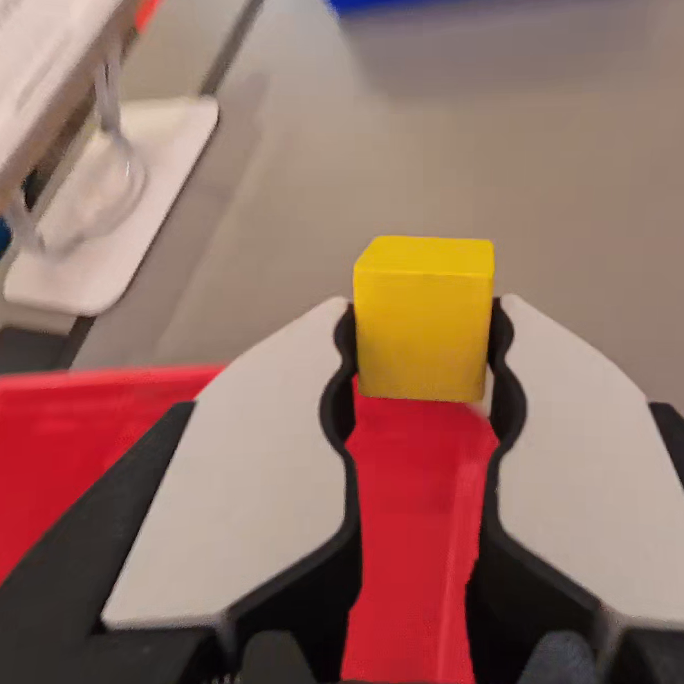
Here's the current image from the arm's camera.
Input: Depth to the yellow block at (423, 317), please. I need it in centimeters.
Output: 11.7 cm
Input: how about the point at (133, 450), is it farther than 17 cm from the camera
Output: no
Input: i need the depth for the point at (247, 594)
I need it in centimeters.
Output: 6.6 cm
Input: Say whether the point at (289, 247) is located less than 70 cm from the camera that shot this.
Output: yes
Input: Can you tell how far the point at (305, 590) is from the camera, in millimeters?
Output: 69 mm
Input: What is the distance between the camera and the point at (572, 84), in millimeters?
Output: 360 mm
